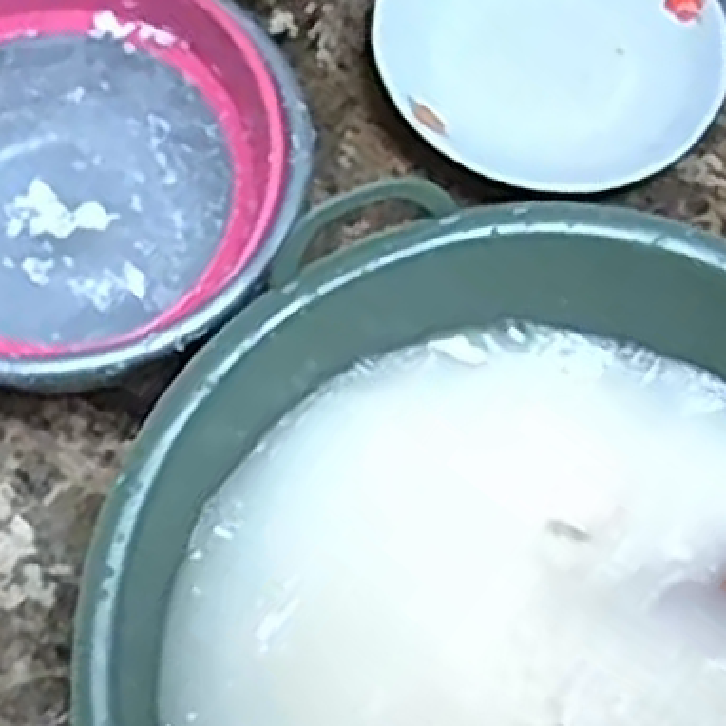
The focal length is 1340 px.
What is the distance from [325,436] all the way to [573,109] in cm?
26.8

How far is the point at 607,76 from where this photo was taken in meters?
0.76

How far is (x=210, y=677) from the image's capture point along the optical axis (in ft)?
1.79

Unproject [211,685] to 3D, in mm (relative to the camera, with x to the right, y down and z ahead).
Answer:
(-60, 129, 545)

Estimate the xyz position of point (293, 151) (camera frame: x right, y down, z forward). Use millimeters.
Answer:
(-32, -99, 625)

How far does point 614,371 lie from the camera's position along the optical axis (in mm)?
623

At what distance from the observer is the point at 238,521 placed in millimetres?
574

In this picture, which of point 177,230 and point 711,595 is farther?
point 177,230

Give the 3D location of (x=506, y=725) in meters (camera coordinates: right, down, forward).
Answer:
(0.057, 0.144, 0.543)

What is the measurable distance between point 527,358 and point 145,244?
19.9 cm

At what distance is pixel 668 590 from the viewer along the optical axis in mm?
573

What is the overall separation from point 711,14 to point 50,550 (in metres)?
0.46

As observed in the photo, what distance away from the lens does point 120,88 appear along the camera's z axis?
2.263 ft

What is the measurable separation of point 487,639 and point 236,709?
0.11 meters

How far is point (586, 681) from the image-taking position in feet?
1.81

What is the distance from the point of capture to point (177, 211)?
67.4 cm

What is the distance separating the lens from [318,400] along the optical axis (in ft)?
1.98

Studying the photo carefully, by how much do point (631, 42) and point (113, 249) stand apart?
0.32m

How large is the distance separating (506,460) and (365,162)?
21.9 centimetres
